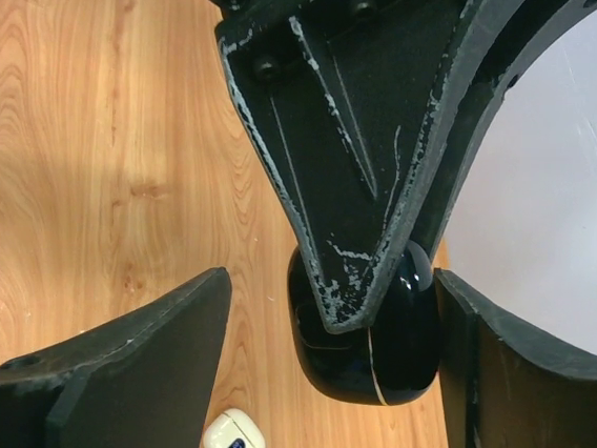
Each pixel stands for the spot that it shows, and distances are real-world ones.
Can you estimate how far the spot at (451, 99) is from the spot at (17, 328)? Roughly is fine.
approx. 37cm
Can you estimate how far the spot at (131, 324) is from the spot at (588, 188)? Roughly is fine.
approx. 53cm
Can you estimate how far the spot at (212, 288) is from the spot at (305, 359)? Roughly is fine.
approx. 3cm
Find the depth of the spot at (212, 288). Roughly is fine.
approx. 13cm
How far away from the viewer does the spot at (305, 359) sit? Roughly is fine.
approx. 13cm
